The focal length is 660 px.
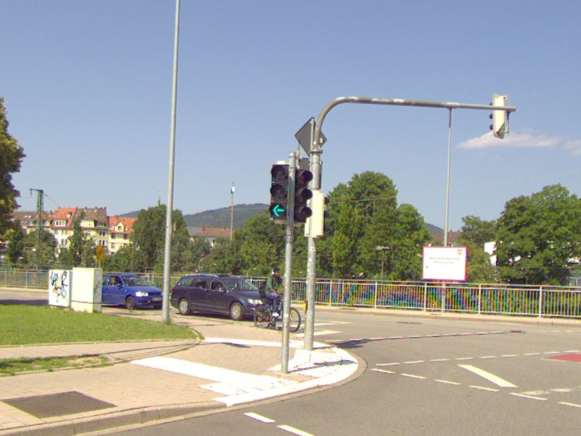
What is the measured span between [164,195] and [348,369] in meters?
7.62

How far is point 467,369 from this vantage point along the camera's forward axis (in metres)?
10.8

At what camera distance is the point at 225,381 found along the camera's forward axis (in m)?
8.44

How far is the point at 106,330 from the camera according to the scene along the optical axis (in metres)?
12.8

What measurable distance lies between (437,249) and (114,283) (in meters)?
14.8

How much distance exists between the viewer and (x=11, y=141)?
73.8 feet

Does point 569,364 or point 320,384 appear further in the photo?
point 569,364

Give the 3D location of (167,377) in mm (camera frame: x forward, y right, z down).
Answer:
(8284, -1591, 1973)

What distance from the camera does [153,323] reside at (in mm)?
14406

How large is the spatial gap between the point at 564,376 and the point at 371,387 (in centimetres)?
359

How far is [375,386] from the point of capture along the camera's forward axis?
29.2ft

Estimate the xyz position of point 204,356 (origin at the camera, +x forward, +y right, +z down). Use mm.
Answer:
(10307, -1384, 2119)

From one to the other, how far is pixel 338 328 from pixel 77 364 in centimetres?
1045

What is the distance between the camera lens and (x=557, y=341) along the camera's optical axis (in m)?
16.0

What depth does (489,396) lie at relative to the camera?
8295mm

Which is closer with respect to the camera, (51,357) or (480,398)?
(480,398)

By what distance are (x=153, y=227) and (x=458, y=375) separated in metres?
34.1

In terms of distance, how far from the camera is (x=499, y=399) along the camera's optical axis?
8.11m

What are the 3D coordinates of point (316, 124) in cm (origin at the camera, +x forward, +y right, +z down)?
(1395, 51, -184)

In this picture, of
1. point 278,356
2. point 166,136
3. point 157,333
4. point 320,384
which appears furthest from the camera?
point 166,136

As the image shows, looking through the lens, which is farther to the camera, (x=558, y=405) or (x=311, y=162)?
(x=311, y=162)

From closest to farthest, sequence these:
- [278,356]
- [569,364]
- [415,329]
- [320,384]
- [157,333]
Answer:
1. [320,384]
2. [278,356]
3. [569,364]
4. [157,333]
5. [415,329]

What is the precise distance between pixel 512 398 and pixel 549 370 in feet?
10.0
